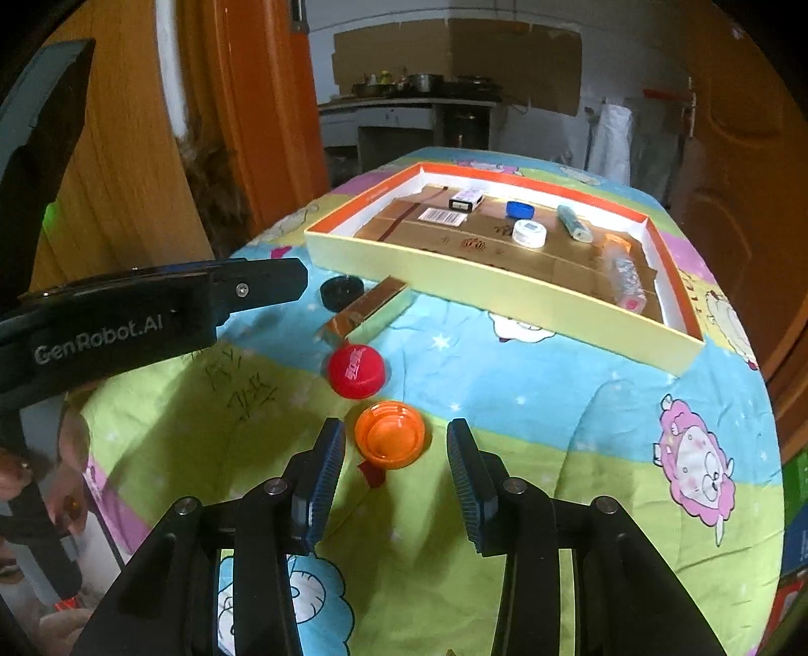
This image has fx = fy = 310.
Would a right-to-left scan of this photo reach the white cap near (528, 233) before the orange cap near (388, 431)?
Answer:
yes
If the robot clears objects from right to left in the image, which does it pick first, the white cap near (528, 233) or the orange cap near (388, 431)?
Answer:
the white cap
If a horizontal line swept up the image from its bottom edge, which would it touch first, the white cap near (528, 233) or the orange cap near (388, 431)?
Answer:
the orange cap
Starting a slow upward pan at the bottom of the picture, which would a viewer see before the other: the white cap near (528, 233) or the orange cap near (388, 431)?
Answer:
the orange cap
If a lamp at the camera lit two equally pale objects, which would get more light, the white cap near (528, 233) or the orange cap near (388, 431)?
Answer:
the orange cap
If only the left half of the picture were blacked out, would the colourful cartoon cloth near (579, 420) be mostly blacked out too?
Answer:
no
